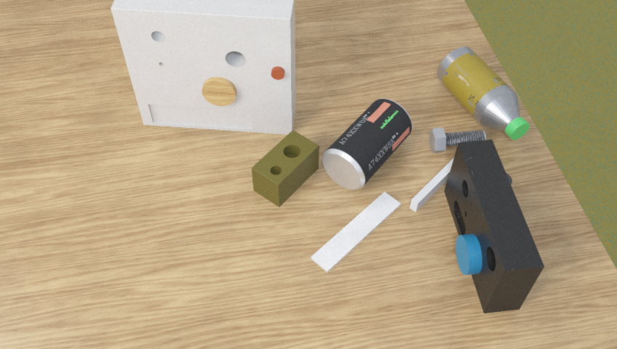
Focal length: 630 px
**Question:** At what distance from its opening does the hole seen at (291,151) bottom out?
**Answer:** 0.02 m

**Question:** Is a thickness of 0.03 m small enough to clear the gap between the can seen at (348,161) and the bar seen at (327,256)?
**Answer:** No

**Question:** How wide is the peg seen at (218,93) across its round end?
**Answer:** 0.04 m

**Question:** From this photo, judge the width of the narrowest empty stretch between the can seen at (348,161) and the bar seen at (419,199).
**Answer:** 0.06 m

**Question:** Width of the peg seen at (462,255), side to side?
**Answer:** 0.05 m

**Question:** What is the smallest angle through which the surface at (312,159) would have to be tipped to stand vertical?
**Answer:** 0°

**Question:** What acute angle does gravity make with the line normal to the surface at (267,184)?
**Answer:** 90°

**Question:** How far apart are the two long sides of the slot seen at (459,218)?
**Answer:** 0.02 m

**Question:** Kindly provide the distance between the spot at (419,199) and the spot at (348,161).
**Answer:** 0.10 m

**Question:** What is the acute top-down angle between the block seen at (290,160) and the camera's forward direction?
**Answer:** 37°

